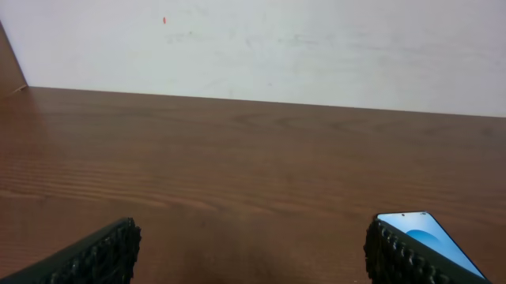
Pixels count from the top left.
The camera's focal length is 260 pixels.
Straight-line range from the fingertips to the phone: 29.4 centimetres.
